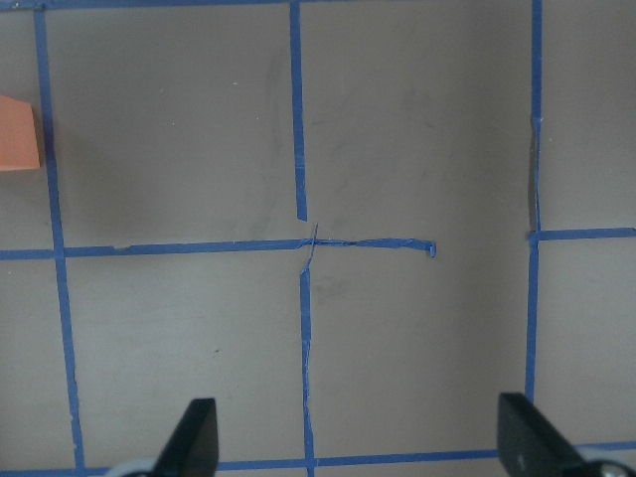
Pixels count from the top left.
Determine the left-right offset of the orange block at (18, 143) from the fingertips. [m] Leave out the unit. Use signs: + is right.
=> -0.288
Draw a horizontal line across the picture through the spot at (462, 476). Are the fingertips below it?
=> no
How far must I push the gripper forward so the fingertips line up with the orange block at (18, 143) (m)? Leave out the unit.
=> 0.267
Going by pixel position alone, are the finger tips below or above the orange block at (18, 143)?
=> below
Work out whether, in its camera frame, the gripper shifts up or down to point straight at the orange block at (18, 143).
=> up
